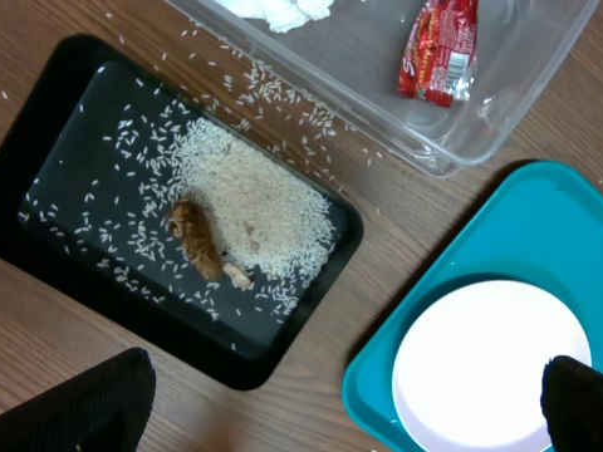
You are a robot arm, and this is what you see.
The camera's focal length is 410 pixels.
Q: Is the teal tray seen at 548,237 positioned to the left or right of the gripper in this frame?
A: right
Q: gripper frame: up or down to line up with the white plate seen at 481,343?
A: down
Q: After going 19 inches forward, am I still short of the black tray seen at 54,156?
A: no
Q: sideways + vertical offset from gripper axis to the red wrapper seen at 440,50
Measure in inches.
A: right: 2.7 inches; up: 2.2 inches
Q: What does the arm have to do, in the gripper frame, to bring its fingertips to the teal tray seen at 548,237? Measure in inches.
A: right: 7.2 inches; down: 4.1 inches; forward: 10.5 inches
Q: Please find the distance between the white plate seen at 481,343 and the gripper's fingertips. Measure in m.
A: about 0.326 metres
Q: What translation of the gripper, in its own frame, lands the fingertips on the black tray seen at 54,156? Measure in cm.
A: left: 25.0 centimetres; down: 2.3 centimetres; forward: 26.0 centimetres
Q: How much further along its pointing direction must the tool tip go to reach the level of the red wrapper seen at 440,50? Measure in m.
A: about 0.279 metres
